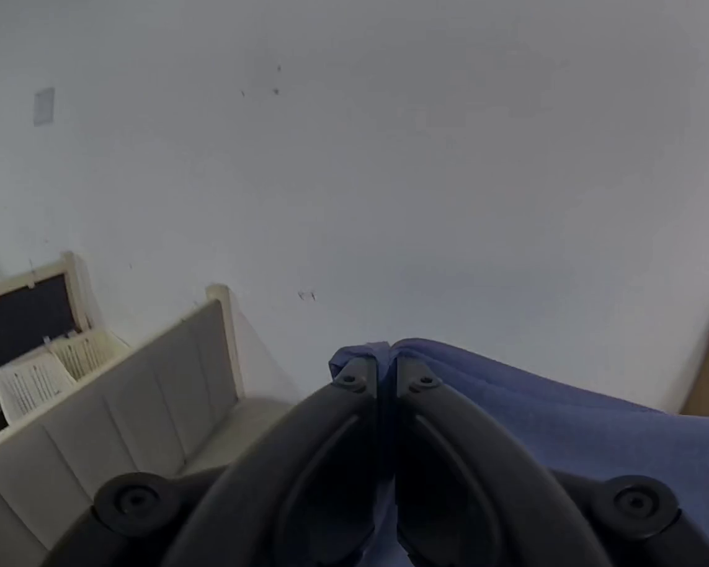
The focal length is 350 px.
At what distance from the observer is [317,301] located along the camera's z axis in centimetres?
97.9

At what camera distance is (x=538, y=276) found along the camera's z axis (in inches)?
31.56

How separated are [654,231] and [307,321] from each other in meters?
0.976

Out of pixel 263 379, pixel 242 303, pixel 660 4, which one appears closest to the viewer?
pixel 660 4

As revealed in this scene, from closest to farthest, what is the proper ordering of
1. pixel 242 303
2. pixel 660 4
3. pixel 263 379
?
pixel 660 4 → pixel 242 303 → pixel 263 379

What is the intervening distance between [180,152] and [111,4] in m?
0.730

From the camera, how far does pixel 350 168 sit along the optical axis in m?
0.823

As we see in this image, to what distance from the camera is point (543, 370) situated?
887 millimetres

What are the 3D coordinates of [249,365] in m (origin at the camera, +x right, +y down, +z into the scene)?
(-0.347, 0.278, 1.135)

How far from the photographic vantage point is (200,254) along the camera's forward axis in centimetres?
103.2

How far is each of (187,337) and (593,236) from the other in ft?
3.466

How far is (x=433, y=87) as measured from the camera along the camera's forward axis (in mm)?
701

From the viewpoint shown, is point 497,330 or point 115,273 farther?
point 115,273

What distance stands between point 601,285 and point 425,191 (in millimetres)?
526

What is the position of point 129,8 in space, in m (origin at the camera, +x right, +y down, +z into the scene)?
(-0.837, -0.894, 0.809)

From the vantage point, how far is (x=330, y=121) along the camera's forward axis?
0.792 metres

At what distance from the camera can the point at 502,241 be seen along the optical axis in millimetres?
795

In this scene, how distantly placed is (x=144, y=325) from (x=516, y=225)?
1.324m

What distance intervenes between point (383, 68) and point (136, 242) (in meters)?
1.001

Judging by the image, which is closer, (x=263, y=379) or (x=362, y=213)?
(x=362, y=213)

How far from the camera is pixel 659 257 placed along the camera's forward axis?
69.5 centimetres

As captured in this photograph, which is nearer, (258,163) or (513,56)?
(513,56)

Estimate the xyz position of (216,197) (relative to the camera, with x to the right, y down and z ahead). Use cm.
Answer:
(-40.0, -23.2, 94.7)
